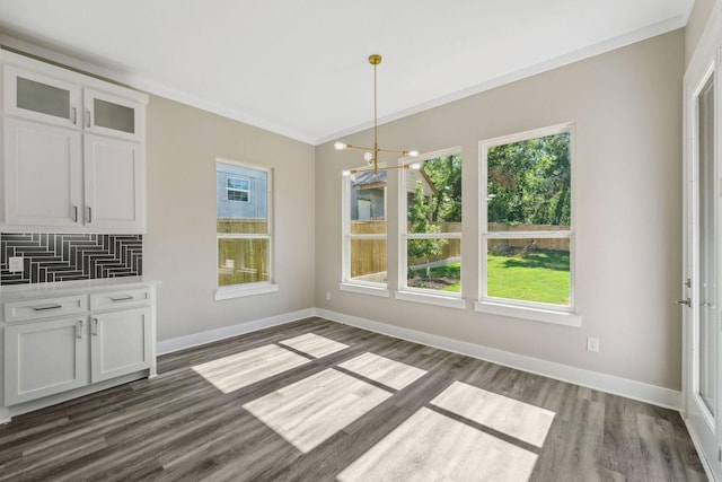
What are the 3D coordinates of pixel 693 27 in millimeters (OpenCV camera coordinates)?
(2280, -1463, 2176)

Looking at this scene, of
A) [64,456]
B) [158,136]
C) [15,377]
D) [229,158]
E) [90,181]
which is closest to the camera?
[64,456]

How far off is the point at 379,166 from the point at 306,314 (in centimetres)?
261

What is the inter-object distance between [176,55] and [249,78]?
67 centimetres

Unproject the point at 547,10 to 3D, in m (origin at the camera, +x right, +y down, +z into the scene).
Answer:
(1.36, -1.68, 2.31)

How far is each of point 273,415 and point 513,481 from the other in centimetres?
161

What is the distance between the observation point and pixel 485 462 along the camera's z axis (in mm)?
1872

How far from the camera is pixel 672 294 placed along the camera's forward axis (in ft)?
7.93

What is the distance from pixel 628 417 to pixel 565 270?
121 cm

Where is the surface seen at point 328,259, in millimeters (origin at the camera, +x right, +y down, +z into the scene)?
(-516, 290, 5090)

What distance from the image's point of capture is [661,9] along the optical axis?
7.51ft

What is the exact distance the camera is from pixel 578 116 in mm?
2826

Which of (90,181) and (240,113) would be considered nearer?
(90,181)

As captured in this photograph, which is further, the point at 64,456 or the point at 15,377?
the point at 15,377

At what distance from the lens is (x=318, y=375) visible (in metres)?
3.04

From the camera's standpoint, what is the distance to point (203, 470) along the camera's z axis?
5.95 ft

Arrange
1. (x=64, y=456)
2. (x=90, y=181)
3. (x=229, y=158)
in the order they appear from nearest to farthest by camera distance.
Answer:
(x=64, y=456) → (x=90, y=181) → (x=229, y=158)

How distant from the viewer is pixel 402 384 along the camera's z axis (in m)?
2.87

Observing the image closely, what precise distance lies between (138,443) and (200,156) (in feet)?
9.79

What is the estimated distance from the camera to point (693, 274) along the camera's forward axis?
2.17m

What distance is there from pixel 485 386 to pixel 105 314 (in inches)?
131

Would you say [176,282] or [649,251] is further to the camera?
[176,282]

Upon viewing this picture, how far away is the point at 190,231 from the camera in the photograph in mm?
3752
